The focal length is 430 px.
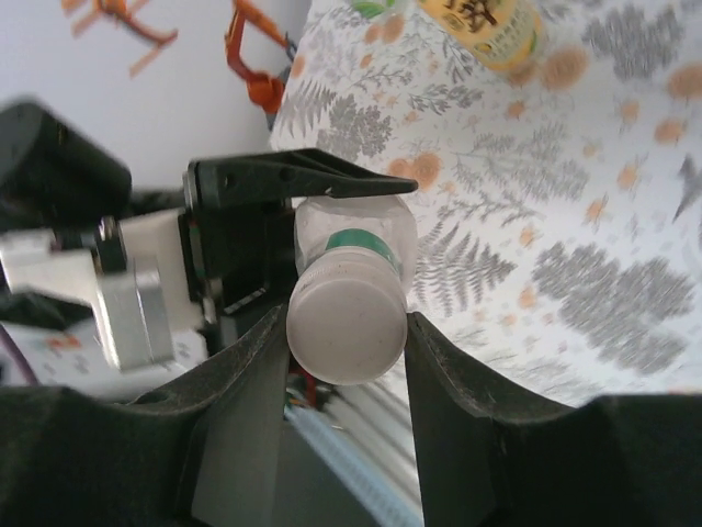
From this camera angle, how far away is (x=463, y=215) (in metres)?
0.463

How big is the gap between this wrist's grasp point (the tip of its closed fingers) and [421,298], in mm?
349

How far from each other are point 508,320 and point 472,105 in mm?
236

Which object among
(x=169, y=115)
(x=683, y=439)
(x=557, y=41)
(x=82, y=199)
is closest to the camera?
(x=683, y=439)

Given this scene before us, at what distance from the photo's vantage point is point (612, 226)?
35.8cm

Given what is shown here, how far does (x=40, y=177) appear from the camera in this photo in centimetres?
21.2

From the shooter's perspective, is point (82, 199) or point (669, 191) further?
point (669, 191)

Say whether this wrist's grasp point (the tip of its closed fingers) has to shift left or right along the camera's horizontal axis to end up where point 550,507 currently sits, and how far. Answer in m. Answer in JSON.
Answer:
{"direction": "right", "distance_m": 0.024}

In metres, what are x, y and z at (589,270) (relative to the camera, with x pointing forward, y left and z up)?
(0.366, -0.202, -0.008)

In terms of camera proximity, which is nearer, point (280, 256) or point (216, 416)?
point (216, 416)

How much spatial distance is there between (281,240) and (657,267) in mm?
288

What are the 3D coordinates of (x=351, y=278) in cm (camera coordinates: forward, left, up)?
(13.3, 0.0, -0.5)

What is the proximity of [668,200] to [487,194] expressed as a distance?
157mm

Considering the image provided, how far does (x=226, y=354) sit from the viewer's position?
0.329ft

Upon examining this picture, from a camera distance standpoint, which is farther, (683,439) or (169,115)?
(169,115)

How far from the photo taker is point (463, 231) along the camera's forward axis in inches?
18.14

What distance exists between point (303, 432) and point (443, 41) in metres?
0.541

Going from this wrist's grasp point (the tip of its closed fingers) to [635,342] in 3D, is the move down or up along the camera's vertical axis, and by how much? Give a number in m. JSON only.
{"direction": "down", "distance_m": 0.044}

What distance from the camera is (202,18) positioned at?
0.697m

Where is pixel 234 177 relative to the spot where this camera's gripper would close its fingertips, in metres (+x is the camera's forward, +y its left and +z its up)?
(0.058, 0.055, 0.060)

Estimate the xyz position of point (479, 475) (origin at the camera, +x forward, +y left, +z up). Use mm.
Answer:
(64, -19, -32)

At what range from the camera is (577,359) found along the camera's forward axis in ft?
1.192

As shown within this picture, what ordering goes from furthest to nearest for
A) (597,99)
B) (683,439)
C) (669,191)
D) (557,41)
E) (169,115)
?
(169,115) → (557,41) → (597,99) → (669,191) → (683,439)

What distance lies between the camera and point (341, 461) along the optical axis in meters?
0.543

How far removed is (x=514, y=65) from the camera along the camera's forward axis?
0.425 metres

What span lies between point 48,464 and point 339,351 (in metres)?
0.104

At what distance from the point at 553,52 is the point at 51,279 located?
451 mm
